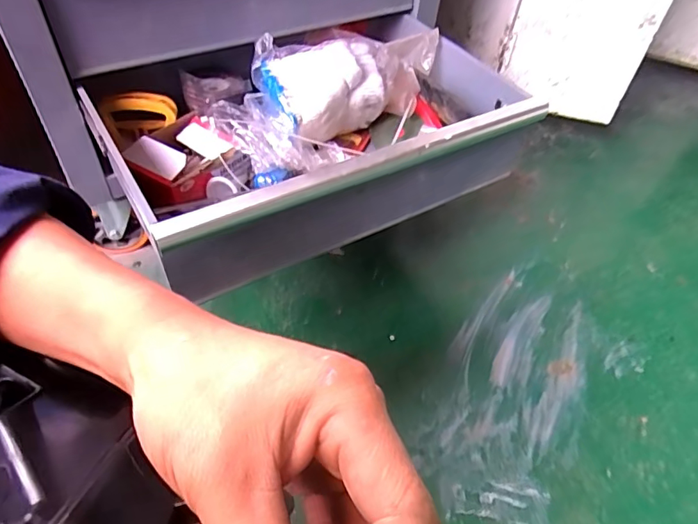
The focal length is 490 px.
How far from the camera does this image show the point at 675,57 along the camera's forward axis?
140.6cm

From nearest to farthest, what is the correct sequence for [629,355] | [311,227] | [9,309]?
[9,309], [311,227], [629,355]

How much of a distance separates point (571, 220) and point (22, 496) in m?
1.126

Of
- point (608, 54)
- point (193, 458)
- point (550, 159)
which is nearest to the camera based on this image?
point (193, 458)

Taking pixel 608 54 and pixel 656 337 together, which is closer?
pixel 656 337

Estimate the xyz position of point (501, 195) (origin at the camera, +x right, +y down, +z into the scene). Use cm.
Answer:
(35.6, -15.5, 115.3)

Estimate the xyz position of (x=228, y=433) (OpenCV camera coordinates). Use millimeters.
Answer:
(-38, 55, 155)

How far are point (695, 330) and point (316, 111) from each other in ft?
2.642

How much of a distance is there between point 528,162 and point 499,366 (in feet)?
1.966

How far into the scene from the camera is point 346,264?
97.3cm

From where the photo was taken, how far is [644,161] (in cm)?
129.2

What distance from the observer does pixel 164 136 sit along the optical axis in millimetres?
795

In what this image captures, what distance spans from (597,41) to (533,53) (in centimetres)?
12.9

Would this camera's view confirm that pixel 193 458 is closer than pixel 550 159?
Yes

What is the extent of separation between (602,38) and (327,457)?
3.893 ft

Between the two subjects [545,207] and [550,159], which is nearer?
[545,207]

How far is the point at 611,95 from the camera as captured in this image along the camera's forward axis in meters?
1.154

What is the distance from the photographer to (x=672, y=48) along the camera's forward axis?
4.559 ft

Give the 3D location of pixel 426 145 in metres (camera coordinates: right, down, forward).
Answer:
(0.102, -0.152, 0.652)

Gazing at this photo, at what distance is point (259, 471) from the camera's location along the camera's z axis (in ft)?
0.502

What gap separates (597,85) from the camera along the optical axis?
1.144 m

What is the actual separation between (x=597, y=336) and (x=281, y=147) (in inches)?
25.96

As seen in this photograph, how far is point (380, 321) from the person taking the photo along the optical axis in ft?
2.951
